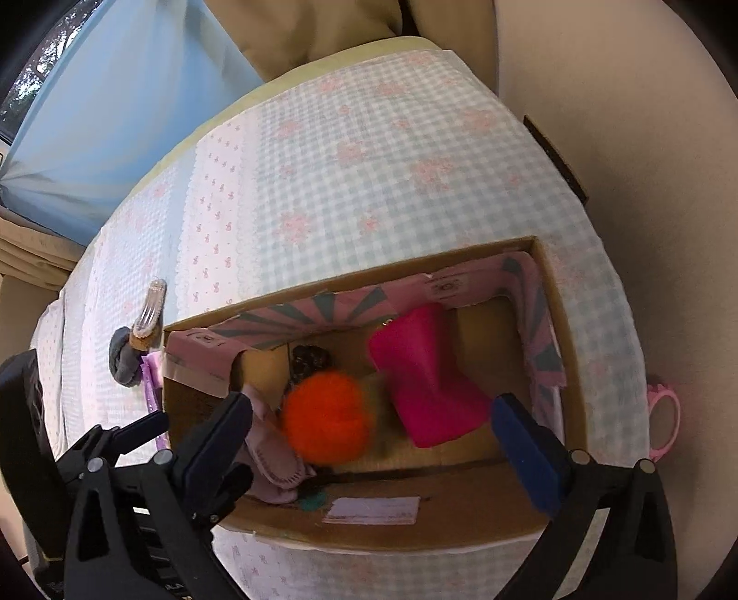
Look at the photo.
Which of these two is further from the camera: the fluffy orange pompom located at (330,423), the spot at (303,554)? spot at (303,554)
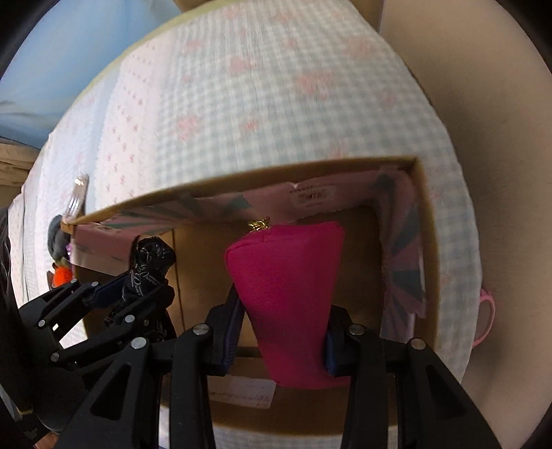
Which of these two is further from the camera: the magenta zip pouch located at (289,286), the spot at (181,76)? spot at (181,76)
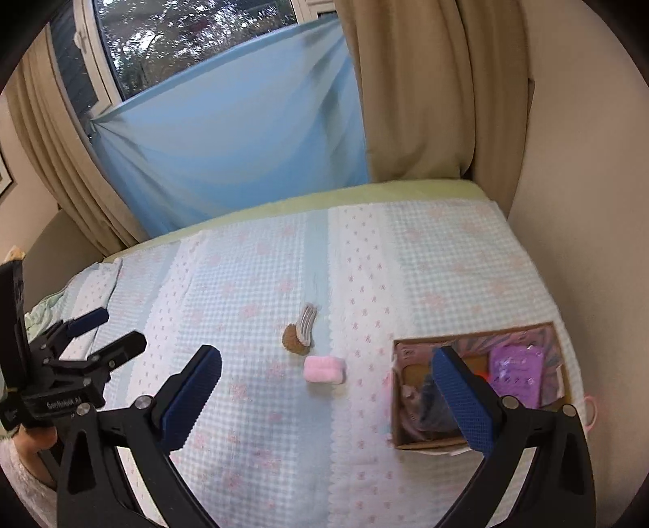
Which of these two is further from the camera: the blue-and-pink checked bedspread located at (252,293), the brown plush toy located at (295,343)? blue-and-pink checked bedspread
